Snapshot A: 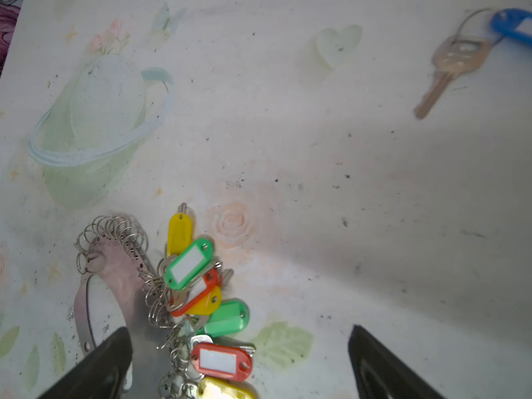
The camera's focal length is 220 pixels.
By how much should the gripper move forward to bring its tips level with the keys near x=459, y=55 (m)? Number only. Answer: 0.108
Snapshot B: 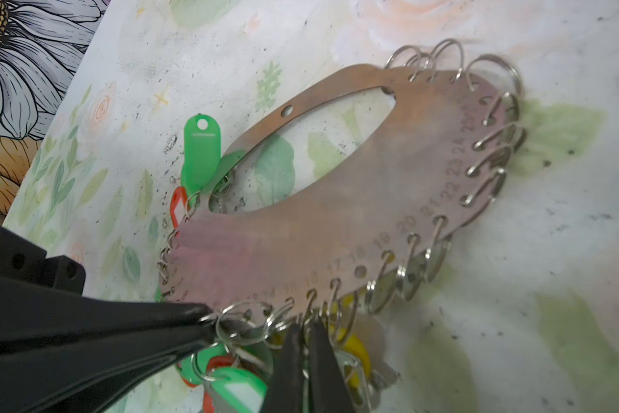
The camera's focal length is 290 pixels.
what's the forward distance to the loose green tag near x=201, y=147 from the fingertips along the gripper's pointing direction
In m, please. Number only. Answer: 0.100
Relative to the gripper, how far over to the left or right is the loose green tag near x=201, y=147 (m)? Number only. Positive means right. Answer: -0.059
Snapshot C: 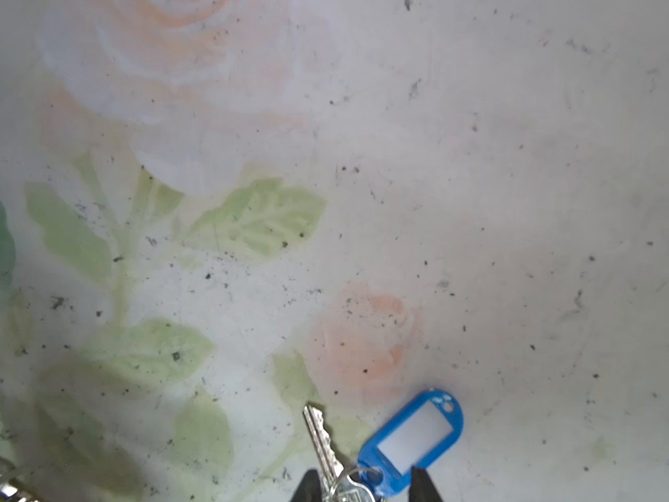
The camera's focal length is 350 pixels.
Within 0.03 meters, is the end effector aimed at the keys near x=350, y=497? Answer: no
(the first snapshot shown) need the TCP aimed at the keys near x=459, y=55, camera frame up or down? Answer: up
